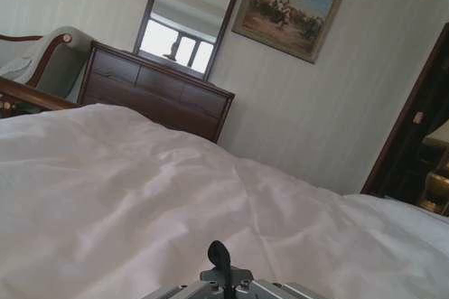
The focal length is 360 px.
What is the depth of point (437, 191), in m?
2.19
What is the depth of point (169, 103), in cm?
279.9
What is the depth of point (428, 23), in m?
3.15
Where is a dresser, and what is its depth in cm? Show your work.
Position in the image: (182, 103)
Endpoints: (86, 72), (227, 112)
Apparent size = sqrt((227 - 86)**2 + (112 - 72)**2) = 147 px
True size ~ 112.6 cm
Depth = focal length * true size / apparent size = 360 * 112.6 / 147 = 275.8 cm
